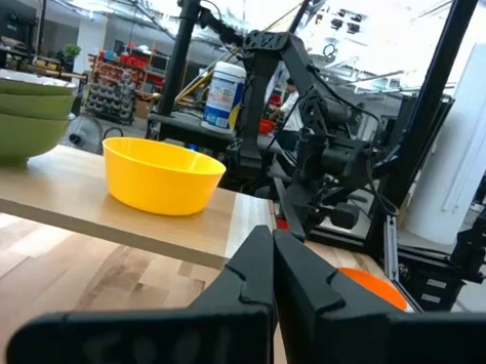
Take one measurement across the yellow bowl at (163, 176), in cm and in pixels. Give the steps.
Real span ≈ 9.8 cm
Edge pixels: (106, 167), (215, 189)
Span in pixels = √((215 − 106)² + (189 − 167)²) = 111 px
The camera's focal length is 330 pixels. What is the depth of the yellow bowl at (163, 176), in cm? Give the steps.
Depth = focal length × real span ÷ span in pixels = 330 × 9.8 ÷ 111 = 29.1 cm
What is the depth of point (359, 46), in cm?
415.7
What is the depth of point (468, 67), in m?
3.11
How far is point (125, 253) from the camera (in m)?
0.48
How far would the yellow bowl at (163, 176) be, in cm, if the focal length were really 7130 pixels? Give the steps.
Depth = focal length × real span ÷ span in pixels = 7130 × 9.8 ÷ 111 = 629.5 cm
